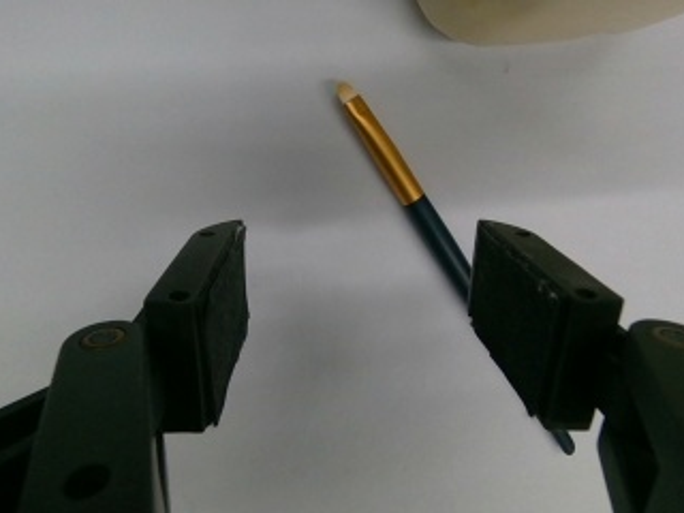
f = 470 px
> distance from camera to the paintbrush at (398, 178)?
approx. 14.0 cm
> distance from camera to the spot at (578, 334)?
approx. 7.6 cm
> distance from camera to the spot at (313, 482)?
approx. 15.5 cm
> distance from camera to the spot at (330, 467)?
approx. 15.5 cm
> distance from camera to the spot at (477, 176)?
approx. 14.9 cm
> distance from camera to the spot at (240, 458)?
approx. 14.9 cm
